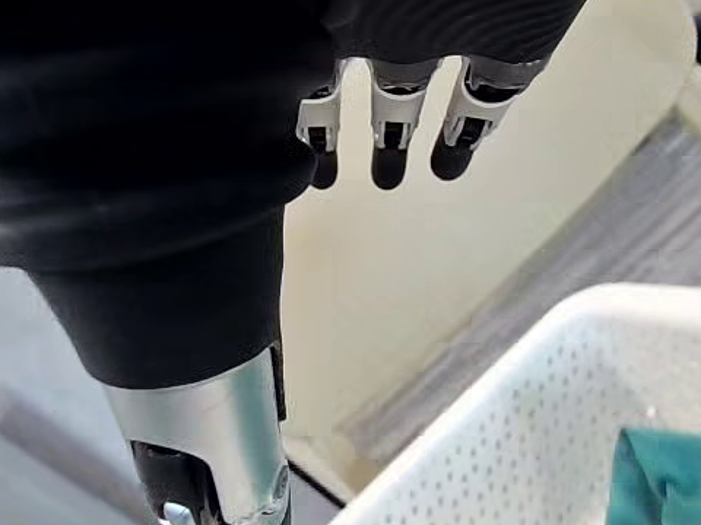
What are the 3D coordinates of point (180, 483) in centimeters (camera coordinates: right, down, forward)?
(-2.7, 3.5, 6.6)

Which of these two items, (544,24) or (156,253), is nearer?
(156,253)

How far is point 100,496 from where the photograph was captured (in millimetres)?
394

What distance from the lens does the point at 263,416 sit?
0.227 ft

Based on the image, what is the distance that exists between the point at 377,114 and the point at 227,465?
120 millimetres

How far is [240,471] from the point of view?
0.225 ft

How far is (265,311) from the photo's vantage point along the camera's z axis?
0.209 feet

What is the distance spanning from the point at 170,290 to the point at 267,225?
15 millimetres

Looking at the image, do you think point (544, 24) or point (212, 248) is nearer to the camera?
point (212, 248)

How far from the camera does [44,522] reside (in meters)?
0.33

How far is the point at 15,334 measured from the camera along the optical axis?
0.38 meters

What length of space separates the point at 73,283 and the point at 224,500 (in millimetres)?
42

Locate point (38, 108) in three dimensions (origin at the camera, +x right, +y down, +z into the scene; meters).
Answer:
(-0.031, -0.015, 0.043)

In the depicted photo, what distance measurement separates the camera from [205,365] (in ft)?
0.20

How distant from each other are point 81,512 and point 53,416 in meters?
0.09

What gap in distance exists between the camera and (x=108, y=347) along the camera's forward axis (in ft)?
0.19

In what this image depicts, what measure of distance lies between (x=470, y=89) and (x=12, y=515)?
1.393ft

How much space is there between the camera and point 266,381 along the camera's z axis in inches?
2.70

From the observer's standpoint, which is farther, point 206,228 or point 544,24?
point 544,24

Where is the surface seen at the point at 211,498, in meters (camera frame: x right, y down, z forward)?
(-0.022, 0.038, 0.067)

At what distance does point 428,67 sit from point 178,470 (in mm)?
104
